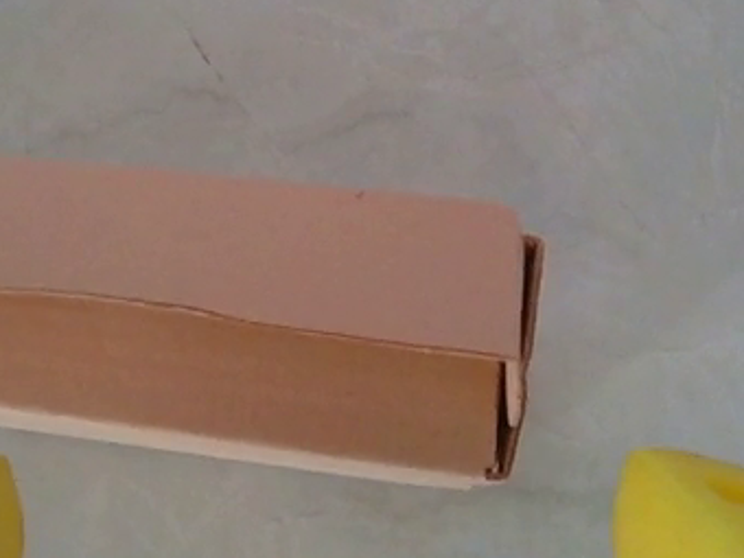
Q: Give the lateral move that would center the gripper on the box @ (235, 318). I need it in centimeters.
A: Left 1.2 cm.
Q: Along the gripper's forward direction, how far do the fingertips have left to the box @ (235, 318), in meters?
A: 0.042 m.
